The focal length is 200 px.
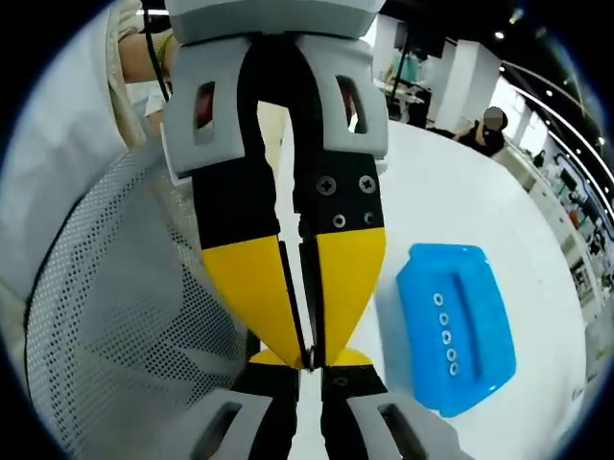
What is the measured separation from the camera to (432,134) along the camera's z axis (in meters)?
0.598

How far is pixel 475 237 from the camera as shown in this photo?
0.903ft

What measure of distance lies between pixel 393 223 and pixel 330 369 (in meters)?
0.239

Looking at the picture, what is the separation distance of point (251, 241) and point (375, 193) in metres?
0.037

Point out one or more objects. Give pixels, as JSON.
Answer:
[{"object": "blue tray", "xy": [490, 355]}]

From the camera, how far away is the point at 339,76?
5.1cm

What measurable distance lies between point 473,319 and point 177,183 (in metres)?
0.295

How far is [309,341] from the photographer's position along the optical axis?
0.170m

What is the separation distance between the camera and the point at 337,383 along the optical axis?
64 millimetres

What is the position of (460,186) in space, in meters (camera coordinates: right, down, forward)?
(0.359, -0.144, 0.374)

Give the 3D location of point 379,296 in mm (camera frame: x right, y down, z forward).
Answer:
(74, 54, 203)

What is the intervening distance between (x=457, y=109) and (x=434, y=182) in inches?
142.10

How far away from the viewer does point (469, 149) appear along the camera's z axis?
0.620 meters

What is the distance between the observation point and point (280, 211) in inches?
10.42

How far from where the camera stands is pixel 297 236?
241mm

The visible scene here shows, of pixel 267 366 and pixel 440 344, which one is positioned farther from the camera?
pixel 440 344

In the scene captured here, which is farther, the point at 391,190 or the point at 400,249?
the point at 391,190

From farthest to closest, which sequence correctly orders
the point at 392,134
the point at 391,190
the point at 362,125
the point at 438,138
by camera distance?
the point at 438,138 → the point at 392,134 → the point at 391,190 → the point at 362,125
